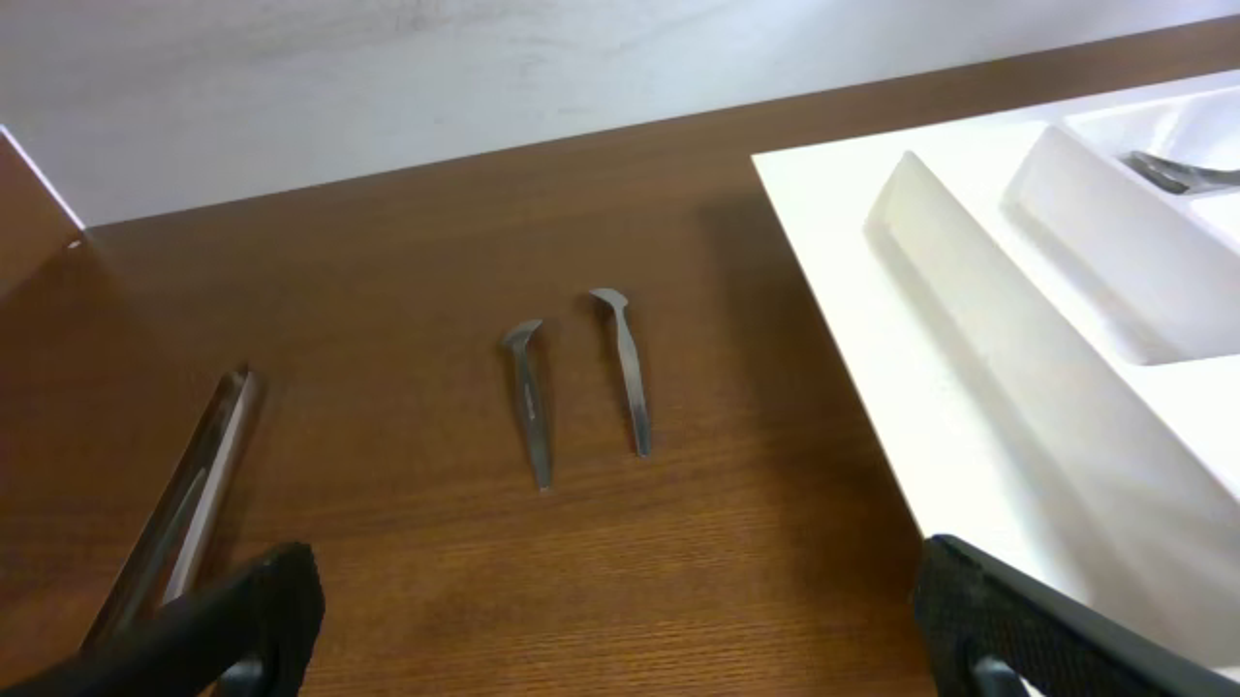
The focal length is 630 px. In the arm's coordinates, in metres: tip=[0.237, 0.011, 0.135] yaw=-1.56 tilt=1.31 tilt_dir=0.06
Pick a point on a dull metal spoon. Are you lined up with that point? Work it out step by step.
Dull metal spoon: at (605, 293)
Going straight down, the gripper lands: below the image
Error right in the image ~ -0.035 m
Error up in the image ~ 0.266 m
Image right, in the arm's axes = (cos(yaw), sin(yaw)) = (cos(-1.56), sin(-1.56)) = (0.011, -1.000)
Image up, in the arm's axes = (-sin(yaw), cos(yaw)) = (1.000, 0.011)
Move = error right * image right + error up * image up = -0.035 * (0.011, -1.000) + 0.266 * (1.000, 0.011) = (0.266, 0.038) m
Target = tip + move = (0.237, 0.011) + (0.266, 0.038) = (0.503, 0.049) m
Distance to move = sqrt(0.266**2 + 0.038**2) = 0.269 m
Lined up (within 0.02 m)? 0.269 >= 0.02, so no
